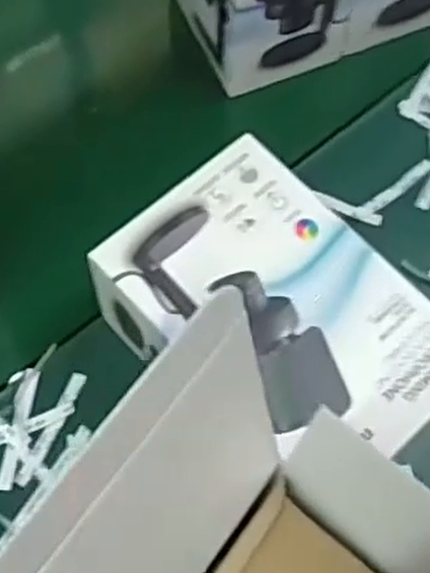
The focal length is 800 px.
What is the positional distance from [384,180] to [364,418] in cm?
28.0

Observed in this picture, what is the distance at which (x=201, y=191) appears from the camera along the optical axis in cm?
55.6

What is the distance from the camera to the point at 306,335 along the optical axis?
0.513 metres

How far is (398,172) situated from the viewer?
70.4 centimetres

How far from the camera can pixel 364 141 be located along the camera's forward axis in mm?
711

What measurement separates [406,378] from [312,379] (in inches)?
2.32

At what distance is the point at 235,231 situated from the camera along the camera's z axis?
0.544 meters

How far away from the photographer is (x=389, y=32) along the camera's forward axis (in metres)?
0.758

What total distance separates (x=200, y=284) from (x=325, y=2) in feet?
0.983

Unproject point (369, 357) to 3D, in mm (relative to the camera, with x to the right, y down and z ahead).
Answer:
(99, 46, 508)

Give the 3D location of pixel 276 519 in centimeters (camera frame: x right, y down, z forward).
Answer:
(2.8, 10.8, 36.4)

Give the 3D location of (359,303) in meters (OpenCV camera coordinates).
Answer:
(0.095, 0.012, 0.524)

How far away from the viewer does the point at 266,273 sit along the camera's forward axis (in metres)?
0.531

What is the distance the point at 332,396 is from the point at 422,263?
0.218 m

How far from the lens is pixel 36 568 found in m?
0.232

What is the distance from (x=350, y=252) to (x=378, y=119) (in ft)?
0.739

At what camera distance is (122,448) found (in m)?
0.250

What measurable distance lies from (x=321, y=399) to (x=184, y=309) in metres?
0.106
